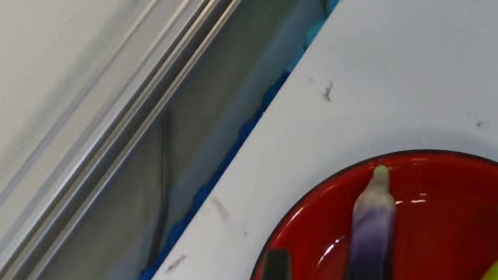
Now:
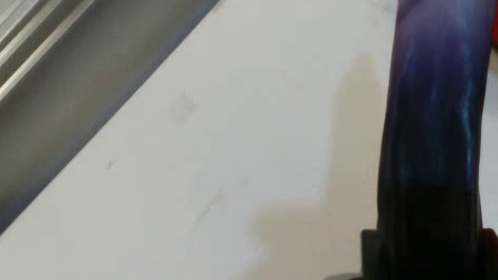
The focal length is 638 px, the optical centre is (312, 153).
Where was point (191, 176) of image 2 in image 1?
out of view
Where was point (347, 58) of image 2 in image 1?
out of view
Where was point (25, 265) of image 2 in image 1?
out of view
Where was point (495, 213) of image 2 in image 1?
out of view
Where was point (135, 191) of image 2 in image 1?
out of view
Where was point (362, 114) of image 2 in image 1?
out of view
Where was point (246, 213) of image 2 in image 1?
out of view
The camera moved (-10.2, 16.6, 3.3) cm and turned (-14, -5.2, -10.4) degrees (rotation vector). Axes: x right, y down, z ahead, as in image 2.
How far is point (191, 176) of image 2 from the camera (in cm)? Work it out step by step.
Match in image 1: out of view, so can't triangulate
Depth ≈ 45.5 cm
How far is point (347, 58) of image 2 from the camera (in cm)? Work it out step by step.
Match in image 1: out of view, so can't triangulate
Depth ≈ 44.8 cm
